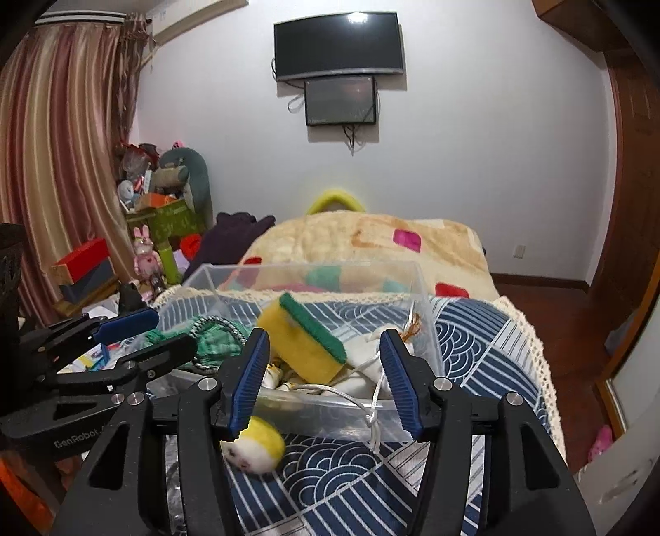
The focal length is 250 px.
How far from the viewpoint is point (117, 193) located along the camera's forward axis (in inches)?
51.40

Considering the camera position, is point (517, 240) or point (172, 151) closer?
point (517, 240)

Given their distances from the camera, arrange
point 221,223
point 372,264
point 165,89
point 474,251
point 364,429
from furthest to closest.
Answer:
point 165,89, point 221,223, point 474,251, point 372,264, point 364,429

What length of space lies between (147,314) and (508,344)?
326 millimetres

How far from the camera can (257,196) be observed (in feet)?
5.282

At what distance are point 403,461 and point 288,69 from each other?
1.649 metres

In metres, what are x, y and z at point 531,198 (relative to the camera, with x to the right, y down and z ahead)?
(1.337, -0.486, 1.180)

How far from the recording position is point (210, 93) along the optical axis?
1.291 metres

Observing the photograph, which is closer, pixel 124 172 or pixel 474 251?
pixel 474 251

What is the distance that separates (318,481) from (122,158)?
2.250 m

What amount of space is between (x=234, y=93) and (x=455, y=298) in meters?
1.730

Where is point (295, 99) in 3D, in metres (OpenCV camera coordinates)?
(-0.165, -1.035, 1.252)

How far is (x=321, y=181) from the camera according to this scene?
148.2cm

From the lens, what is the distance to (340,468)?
148 millimetres

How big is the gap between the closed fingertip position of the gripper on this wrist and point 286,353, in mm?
47

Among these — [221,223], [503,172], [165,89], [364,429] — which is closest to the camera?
[364,429]

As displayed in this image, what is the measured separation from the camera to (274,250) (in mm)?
709

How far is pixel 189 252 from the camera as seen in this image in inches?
41.07

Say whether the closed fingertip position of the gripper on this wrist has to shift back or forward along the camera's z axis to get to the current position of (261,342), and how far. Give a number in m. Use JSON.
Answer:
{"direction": "back", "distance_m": 0.024}

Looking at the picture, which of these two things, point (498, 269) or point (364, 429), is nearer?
point (364, 429)

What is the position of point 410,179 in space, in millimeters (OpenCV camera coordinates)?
(510, -555, 1353)

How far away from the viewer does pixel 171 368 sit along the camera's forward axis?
12.2cm

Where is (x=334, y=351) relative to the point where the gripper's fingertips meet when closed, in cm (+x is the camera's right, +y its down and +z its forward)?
(0.7, 1.6, 3.8)

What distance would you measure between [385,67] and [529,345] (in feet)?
4.728

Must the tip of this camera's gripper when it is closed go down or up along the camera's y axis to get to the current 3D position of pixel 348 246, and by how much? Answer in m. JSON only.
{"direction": "up", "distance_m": 0.113}

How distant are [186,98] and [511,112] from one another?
7.087ft

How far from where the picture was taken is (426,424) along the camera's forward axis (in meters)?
0.063
